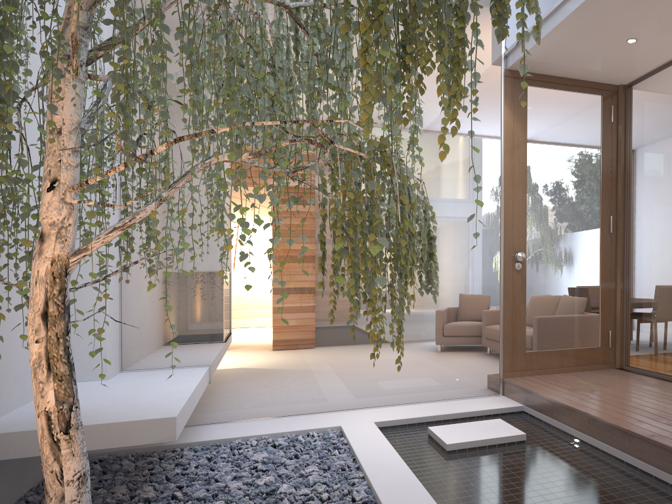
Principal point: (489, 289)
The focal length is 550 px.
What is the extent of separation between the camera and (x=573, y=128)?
182 inches

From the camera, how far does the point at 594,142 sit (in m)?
4.71

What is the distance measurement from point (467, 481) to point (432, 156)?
247 cm

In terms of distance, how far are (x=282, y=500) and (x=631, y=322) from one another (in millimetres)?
3164

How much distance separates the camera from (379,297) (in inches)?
76.9

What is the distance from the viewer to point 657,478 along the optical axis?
269cm

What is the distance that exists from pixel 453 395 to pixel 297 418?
114 centimetres

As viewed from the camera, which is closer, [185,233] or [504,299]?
[185,233]

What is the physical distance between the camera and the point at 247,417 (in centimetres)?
372

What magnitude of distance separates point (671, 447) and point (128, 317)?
3287mm

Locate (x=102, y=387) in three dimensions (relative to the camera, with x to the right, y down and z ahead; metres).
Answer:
(-2.06, 0.52, 2.94)

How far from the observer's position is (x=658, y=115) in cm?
439

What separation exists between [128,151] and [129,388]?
7.38 feet

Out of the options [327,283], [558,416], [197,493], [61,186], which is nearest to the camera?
[61,186]

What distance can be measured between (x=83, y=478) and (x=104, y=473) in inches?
68.4

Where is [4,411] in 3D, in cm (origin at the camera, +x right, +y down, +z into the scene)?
(-205, 52, 234)

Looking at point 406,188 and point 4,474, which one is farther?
point 4,474

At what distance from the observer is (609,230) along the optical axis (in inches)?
188

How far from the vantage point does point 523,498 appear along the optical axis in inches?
97.3

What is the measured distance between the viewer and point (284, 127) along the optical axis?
2209 mm

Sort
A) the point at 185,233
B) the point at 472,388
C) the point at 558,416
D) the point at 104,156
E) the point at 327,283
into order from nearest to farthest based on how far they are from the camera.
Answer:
the point at 185,233
the point at 104,156
the point at 558,416
the point at 327,283
the point at 472,388

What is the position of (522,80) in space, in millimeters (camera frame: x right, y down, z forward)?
(220, -1680, 4437)

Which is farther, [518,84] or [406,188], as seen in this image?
[518,84]
